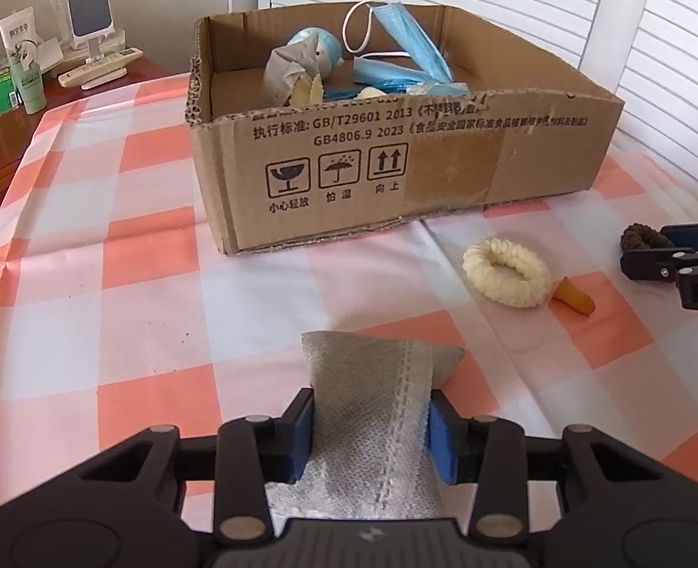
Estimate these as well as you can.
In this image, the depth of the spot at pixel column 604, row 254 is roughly 241 millimeters.
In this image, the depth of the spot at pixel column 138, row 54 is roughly 545 millimeters.
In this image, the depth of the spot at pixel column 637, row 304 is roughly 215 millimeters.
